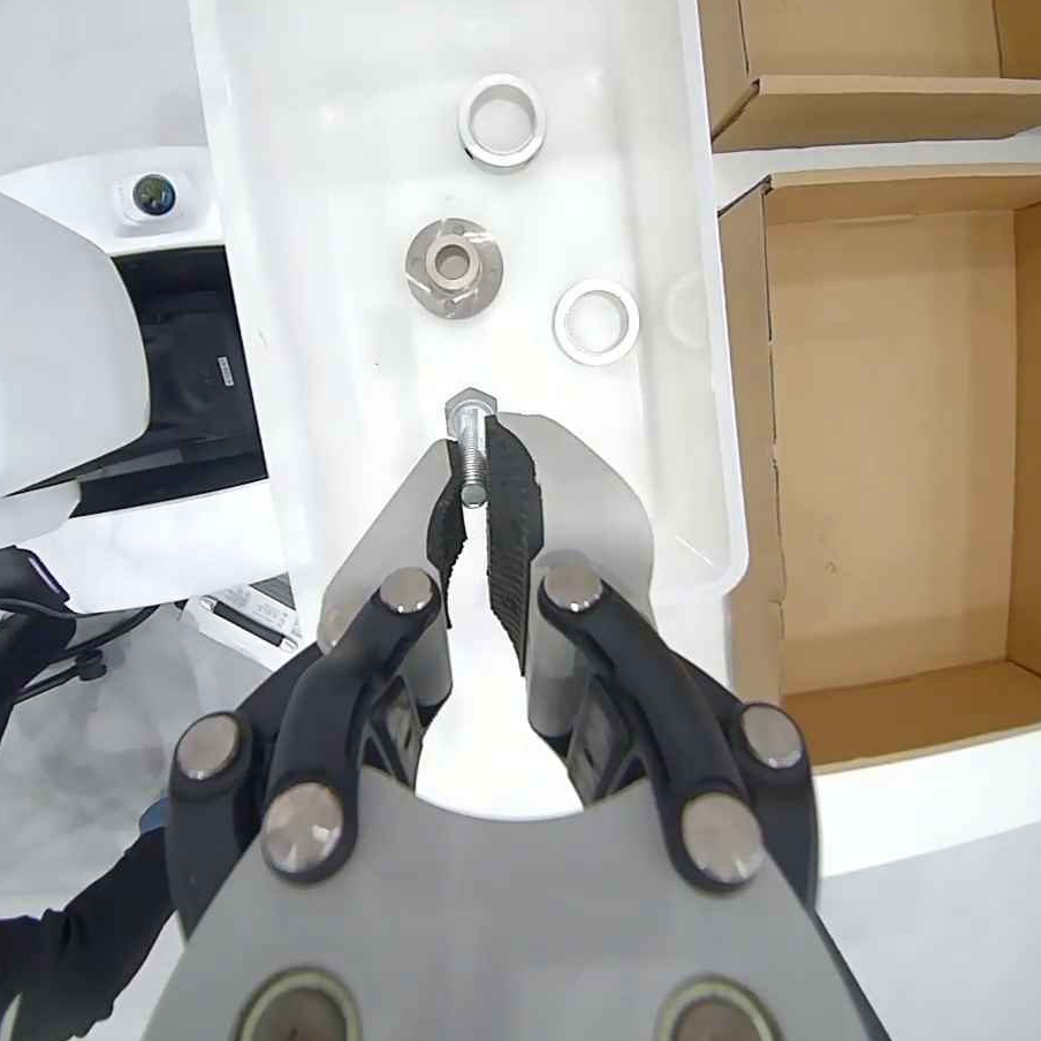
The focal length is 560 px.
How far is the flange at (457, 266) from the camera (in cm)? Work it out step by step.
Actual span: about 5.4 cm
Opposite edges: (414, 295), (494, 242)
Span in pixels = sqrt((494 - 414)^2 + (295 - 242)^2) = 96 px
Depth = focal length * actual span / span in pixels = 560 * 5.4 / 96 = 31.5 cm
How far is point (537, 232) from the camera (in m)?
0.322
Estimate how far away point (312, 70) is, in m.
0.306
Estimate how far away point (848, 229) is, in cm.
32.7
